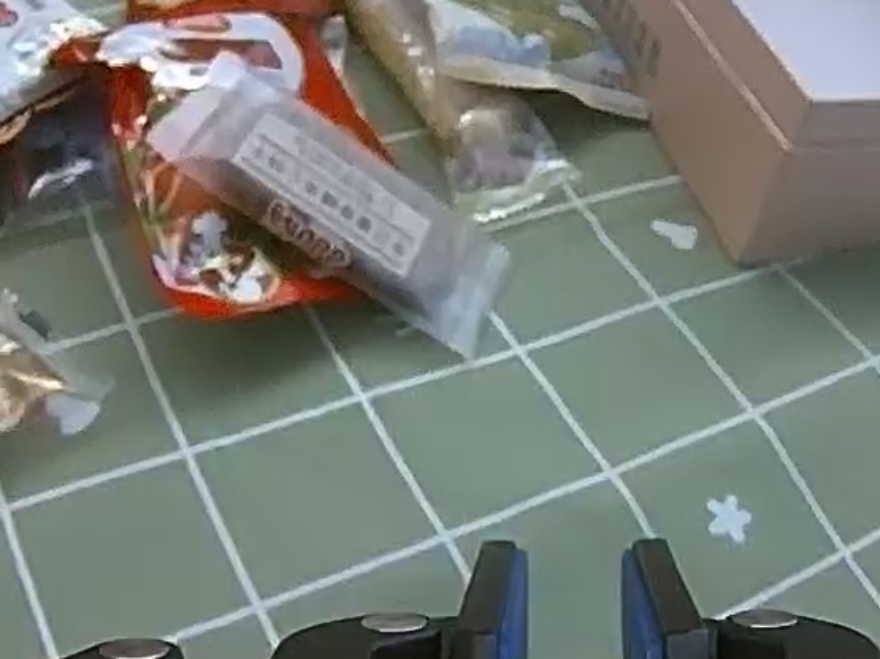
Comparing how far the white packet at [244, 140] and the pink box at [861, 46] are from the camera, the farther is the pink box.
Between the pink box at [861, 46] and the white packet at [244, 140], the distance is 28.7 centimetres.
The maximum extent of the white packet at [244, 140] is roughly 10.6 centimetres.
